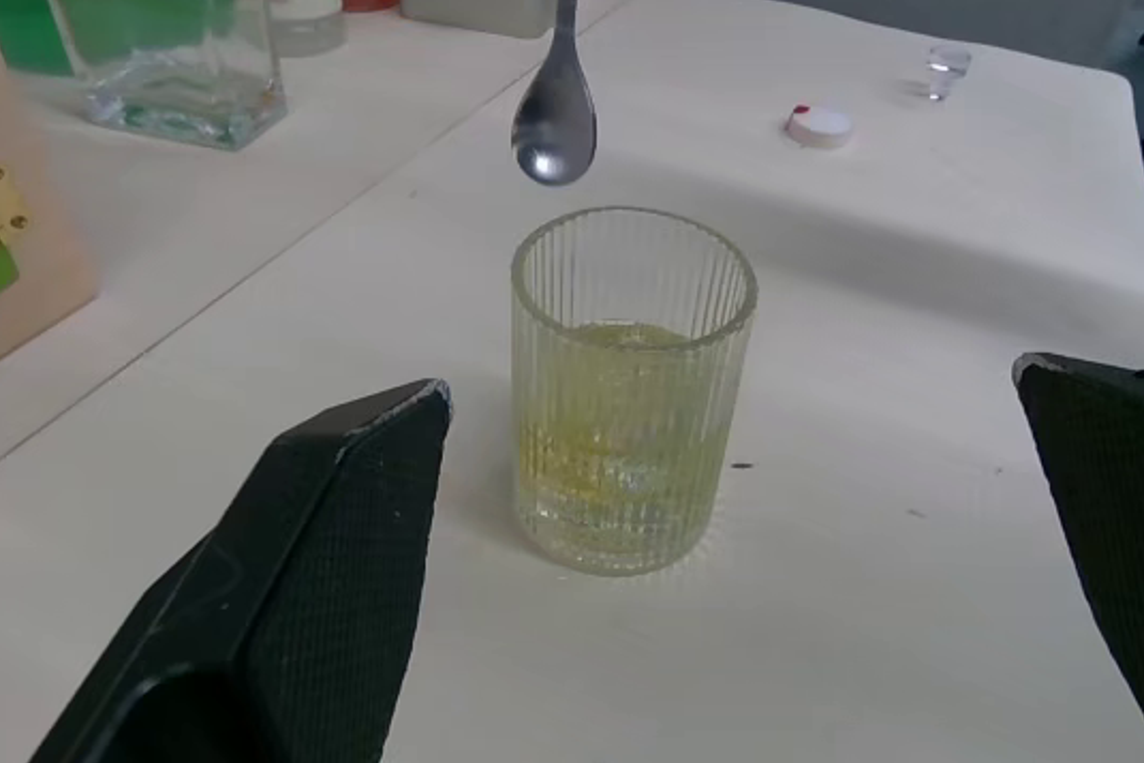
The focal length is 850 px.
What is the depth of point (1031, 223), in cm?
46.2
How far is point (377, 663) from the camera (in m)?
0.077
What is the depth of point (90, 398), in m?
0.309
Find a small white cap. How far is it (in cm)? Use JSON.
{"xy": [815, 127], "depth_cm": 50.7}
